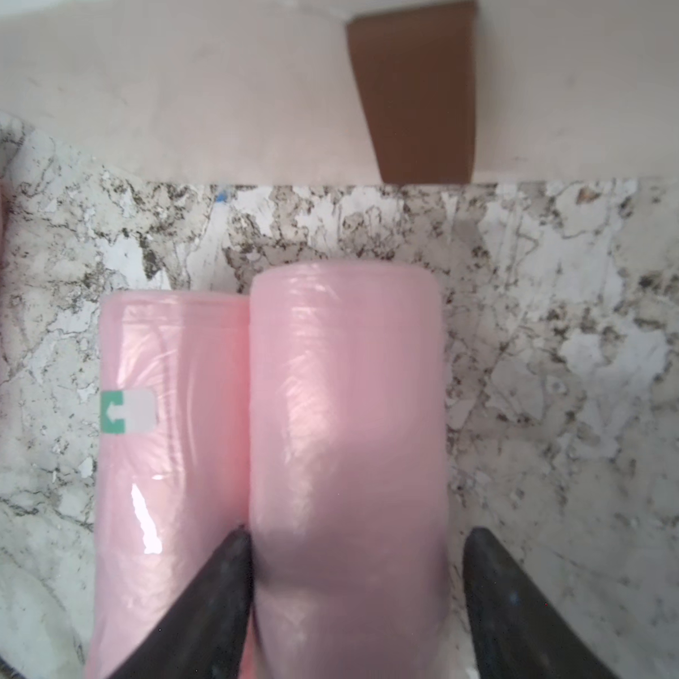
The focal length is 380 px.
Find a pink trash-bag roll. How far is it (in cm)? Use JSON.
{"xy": [349, 510], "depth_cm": 7.7}
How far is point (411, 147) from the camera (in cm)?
7.7
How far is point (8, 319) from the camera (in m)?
0.18
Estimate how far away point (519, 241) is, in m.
0.11
